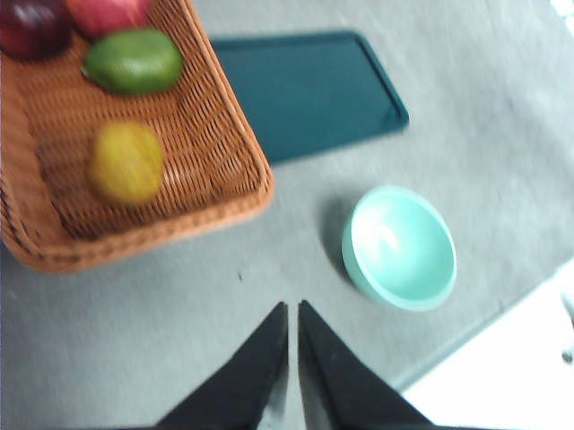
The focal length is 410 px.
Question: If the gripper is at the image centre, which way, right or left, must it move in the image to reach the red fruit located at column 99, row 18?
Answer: left

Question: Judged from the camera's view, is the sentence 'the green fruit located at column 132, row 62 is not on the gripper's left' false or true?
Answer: false

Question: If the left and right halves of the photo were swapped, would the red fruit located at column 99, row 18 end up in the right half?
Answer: yes

